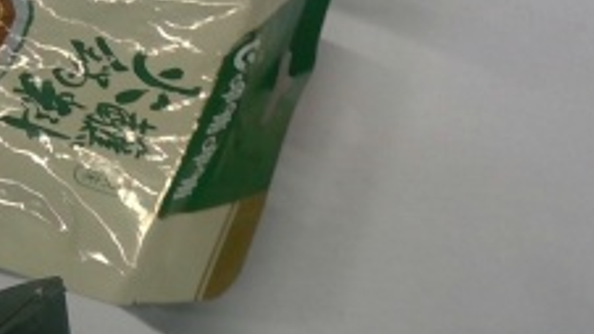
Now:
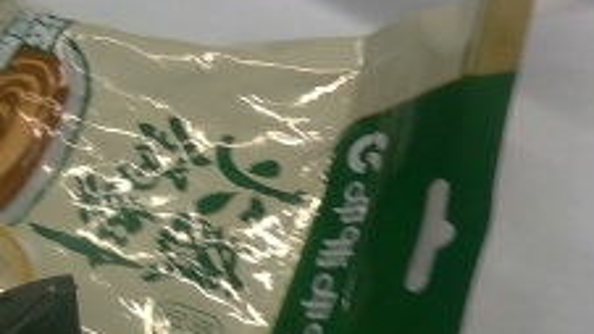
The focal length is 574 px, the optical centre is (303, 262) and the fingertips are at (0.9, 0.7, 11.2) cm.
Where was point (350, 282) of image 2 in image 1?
[227, 136]
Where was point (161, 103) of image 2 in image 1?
[90, 26]
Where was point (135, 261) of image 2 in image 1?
[64, 134]
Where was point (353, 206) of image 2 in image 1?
[234, 90]
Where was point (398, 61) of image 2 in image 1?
out of view
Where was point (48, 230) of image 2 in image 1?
out of view
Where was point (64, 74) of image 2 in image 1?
[11, 5]
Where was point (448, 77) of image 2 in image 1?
out of view
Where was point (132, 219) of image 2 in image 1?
[63, 106]
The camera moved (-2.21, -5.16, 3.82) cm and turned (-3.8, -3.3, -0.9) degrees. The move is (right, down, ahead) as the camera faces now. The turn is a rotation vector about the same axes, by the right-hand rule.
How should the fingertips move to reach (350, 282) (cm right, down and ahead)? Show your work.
Same point in image 1: (227, 136)
Lens distortion: small
Corrected for the turn = (227, 136) rotated by (3.8, 3.3, 0.9) degrees = (262, 95)
Shift in y = 95 - 282 = -187 px
Pixels from centre = 95 - 262 = -167 px
Depth = (focal length * move down - pixels from centre * move ahead) / shift = (574 * (-5.16) - (-167) * 3.82) / (-187) = (-2961.84 - (-637.94)) / (-187) = -2323.9 / (-187) = 12.4 cm
Right of the camera = (x - centre x) * depth / focal length = (350 - 303) * 12.4 / 574 = 1.0 cm
Down from the camera = (y - centre y) * depth / focal length = (282 - 262) * 12.4 / 574 = 0.4 cm
Offset = (right, down, depth) - fingertips = (1.0, 0.4, 12.4) - (0.9, 0.7, 11.2) = (0.1, -0.3, 1.2) cm
If I closed now, would that point be between the fingertips? maybe
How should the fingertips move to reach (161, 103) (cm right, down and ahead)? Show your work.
Same point in image 1: (90, 26)
Lens distortion: small
Corrected for the turn = (90, 26) rotated by (3.8, 3.3, 0.9) degrees = (125, -18)
Shift in y = -18 - 103 = -121 px
Pixels from centre = -18 - 262 = -280 px
Depth = (focal length * move down - pixels from centre * move ahead) / shift = (574 * (-5.16) - (-280) * 3.82) / (-121) = (-2961.84 - (-1069.6)) / (-121) = -1892.24 / (-121) = 15.6 cm
Right of the camera = (x - centre x) * depth / focal length = (161 - 303) * 15.6 / 574 = -3.9 cm
Down from the camera = (y - centre y) * depth / focal length = (103 - 262) * 15.6 / 574 = -4.3 cm
Offset = (right, down, depth) - fingertips = (-3.9, -4.3, 15.6) - (0.9, 0.7, 11.2) = (-4.8, -5.0, 4.4) cm
If I closed now, would that point be between the fingertips? no
